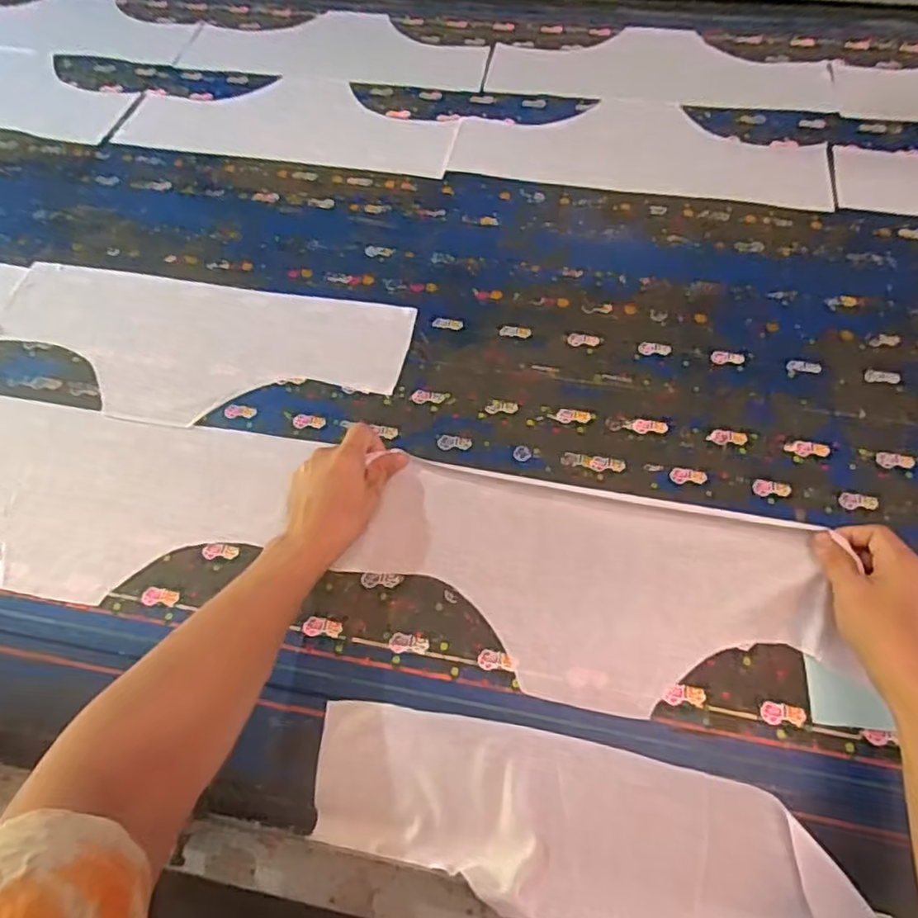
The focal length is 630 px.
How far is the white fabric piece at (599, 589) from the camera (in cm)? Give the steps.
Edge pixels: (337, 566), (851, 653)
Actual size: about 44.3 cm
Size in pixels = sqrt((851 - 337)^2 + (653 - 566)^2) = 521 px
Distance = focal length * actual size / size in pixels = 630 * 44.3 / 521 = 53.6 cm
